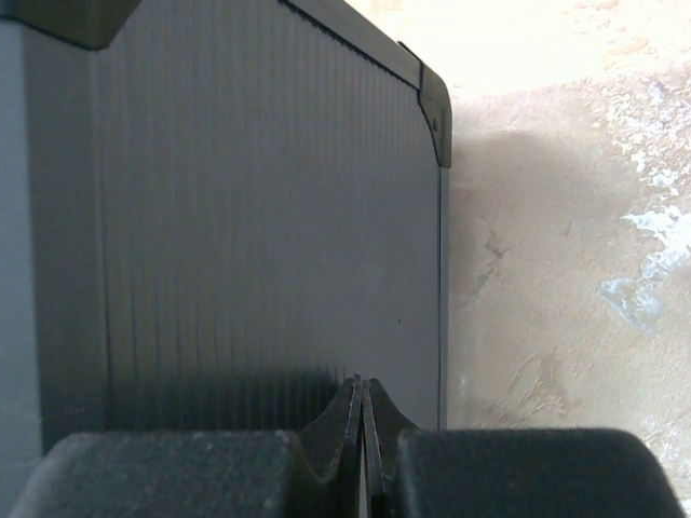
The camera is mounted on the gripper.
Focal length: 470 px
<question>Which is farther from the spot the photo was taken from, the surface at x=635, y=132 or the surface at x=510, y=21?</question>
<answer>surface at x=510, y=21</answer>
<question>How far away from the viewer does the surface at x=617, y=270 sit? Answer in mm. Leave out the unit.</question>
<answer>227</answer>
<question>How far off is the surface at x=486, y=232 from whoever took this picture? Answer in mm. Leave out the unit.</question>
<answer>274</answer>
